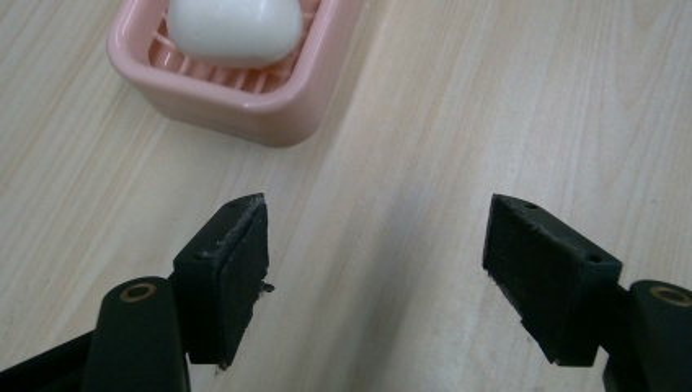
Question: What distance separates the point at (x=513, y=234) from the camera? [centimetres] Digits only.
Answer: 8.8

Question: Looking at this photo, is the dish at (x=245, y=93) or the point at (x=390, y=128) farther from where the picture was taken?
Answer: point at (x=390, y=128)

Question: The point at (x=472, y=350) — depth? [centimetres] Digits only.
Answer: 14.0

Question: Tell me which of the point at (x=15, y=203) and the point at (x=532, y=206) sits nearer to the lens.
Answer: point at (x=532, y=206)

Question: Calculate the distance from the point at (x=121, y=263) to the dish at (x=245, y=93). [centimetres] Digits only.
Answer: 9.1

Question: Is the point at (x=317, y=211) nearer than 36 centimeters to the camera or not? (Y/N)
Answer: Y

